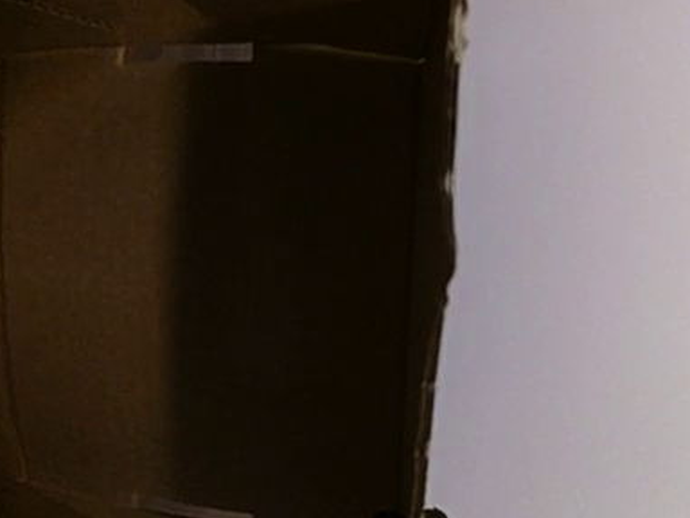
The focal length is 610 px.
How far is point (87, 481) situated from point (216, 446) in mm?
49

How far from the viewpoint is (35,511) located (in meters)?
0.163

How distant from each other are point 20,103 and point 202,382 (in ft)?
0.307

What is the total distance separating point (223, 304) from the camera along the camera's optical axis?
0.153 metres

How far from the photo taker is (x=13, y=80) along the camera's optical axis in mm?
153

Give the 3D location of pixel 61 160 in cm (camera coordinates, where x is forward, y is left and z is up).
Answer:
(15.4, 7.8, 2.5)

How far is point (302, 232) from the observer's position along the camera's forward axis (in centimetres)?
14.7

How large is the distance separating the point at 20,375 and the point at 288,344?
0.092 meters

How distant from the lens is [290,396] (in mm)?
154

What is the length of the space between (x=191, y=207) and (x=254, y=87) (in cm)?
3.4

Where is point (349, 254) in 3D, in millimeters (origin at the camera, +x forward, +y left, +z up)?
(146, -1, 1)

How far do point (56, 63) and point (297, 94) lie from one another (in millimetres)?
71

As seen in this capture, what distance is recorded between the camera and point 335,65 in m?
0.139

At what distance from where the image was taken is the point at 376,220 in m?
0.144

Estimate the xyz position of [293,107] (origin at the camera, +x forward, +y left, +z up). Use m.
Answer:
(0.142, 0.012, 0.036)

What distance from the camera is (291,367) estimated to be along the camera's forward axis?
15.3 cm

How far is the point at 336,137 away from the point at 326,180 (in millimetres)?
11

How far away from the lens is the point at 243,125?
145 millimetres
